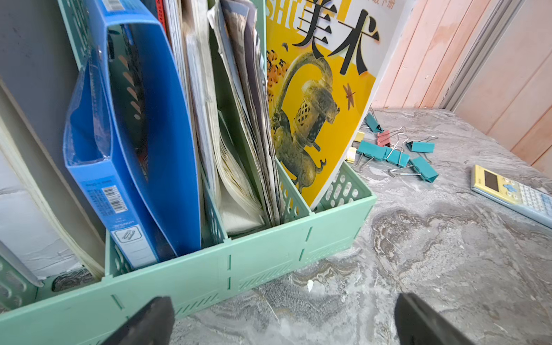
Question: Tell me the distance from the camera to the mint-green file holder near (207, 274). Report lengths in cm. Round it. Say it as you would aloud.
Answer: twenty centimetres

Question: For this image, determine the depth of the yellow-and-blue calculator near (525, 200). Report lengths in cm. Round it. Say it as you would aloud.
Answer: thirty-nine centimetres

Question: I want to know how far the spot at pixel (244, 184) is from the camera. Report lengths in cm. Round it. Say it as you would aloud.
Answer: twenty-five centimetres

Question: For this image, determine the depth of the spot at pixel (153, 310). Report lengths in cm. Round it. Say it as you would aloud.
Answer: eight centimetres

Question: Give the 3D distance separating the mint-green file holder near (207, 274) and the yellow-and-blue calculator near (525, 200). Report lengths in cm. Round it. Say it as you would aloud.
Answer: fifty-three centimetres

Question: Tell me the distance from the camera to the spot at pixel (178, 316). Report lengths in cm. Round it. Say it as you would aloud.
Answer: twenty-two centimetres

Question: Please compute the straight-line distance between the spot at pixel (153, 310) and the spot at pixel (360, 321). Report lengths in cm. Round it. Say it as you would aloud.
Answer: twenty-three centimetres

